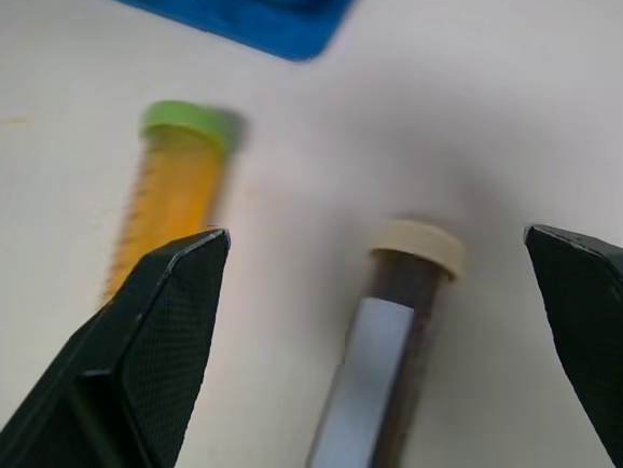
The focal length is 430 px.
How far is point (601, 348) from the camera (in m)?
0.071
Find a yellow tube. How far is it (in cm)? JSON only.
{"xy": [188, 136], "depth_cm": 16.8}
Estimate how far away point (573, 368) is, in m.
0.079
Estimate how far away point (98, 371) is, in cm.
5.5
